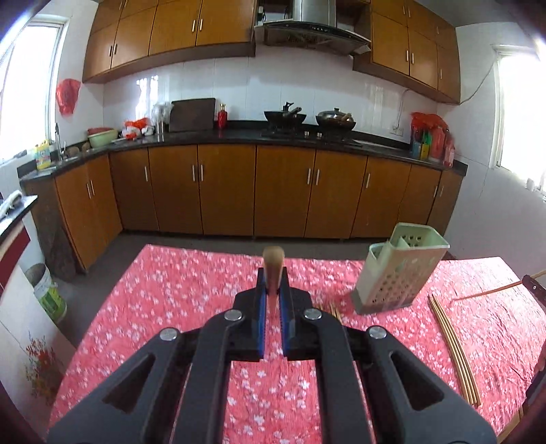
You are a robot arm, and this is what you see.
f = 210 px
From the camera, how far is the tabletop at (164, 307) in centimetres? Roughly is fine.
approximately 29cm
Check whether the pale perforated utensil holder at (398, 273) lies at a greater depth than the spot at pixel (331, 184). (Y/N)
N
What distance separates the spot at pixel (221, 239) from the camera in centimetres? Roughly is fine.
approximately 157cm
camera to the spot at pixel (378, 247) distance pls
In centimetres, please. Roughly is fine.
approximately 30cm
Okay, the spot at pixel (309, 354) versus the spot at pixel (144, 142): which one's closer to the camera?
the spot at pixel (309, 354)
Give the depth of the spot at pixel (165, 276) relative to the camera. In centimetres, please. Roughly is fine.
approximately 35cm
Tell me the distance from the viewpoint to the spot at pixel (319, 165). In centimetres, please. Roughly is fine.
approximately 131cm
